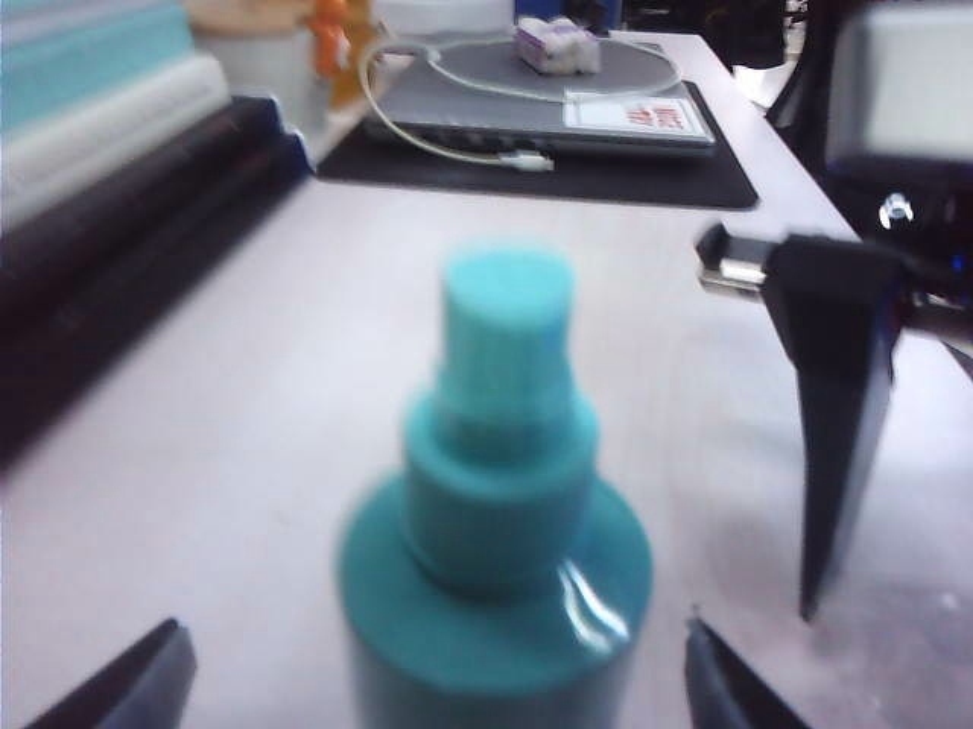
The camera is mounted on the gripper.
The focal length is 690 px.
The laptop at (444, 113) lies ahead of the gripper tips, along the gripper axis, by 41.6 cm.
